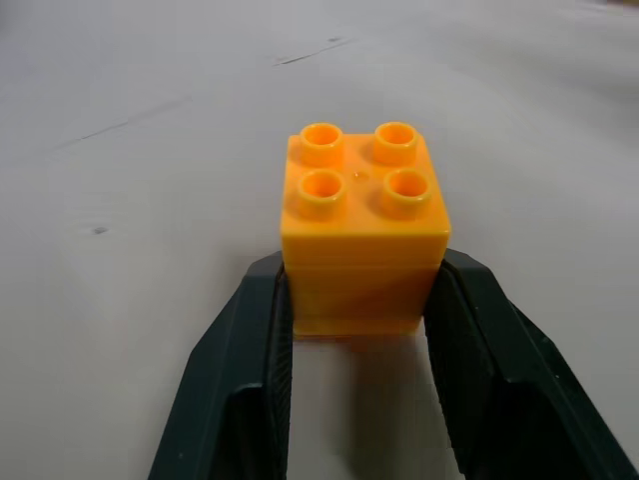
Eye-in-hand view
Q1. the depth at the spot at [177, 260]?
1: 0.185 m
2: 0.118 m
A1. 2: 0.118 m

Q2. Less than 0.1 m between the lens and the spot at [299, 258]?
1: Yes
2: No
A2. 1: Yes

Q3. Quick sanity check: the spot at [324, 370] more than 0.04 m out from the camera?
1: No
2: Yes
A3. 2: Yes

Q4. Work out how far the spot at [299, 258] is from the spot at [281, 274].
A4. 0.009 m

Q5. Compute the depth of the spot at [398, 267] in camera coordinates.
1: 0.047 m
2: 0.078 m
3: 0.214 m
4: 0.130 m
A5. 2: 0.078 m

